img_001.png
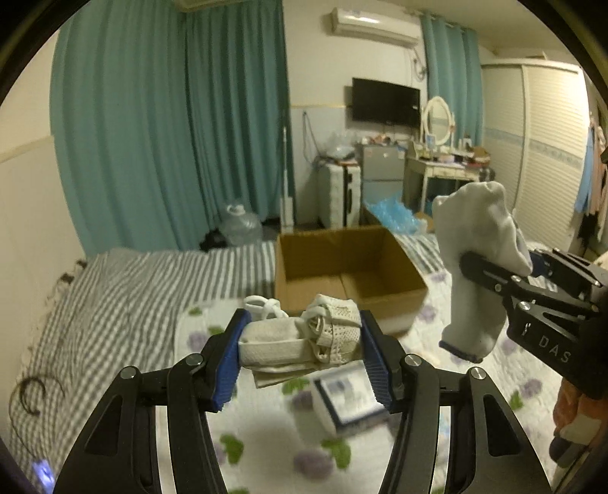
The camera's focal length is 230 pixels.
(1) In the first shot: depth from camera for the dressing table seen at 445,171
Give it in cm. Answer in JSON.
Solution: {"value_cm": 174}
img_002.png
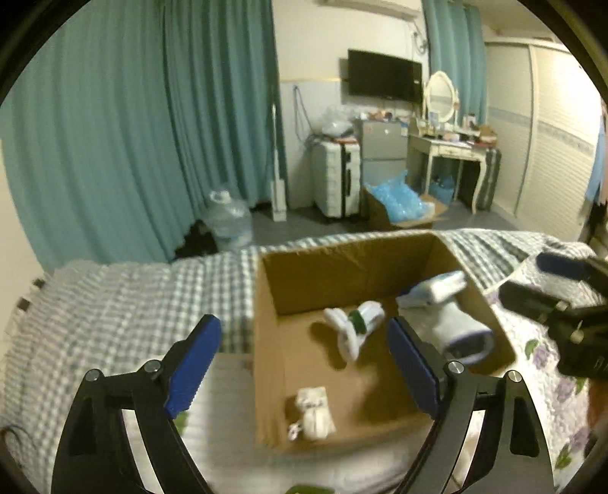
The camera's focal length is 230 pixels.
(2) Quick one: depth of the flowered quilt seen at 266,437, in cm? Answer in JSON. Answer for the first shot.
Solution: {"value_cm": 23}
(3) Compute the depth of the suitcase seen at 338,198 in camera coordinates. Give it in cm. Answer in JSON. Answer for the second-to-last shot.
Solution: {"value_cm": 183}
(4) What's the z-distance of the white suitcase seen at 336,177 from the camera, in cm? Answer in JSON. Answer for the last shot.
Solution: {"value_cm": 160}
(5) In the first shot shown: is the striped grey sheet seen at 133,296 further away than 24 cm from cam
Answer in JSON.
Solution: {"value": true}
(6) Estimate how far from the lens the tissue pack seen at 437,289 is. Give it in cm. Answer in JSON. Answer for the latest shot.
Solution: {"value_cm": 20}
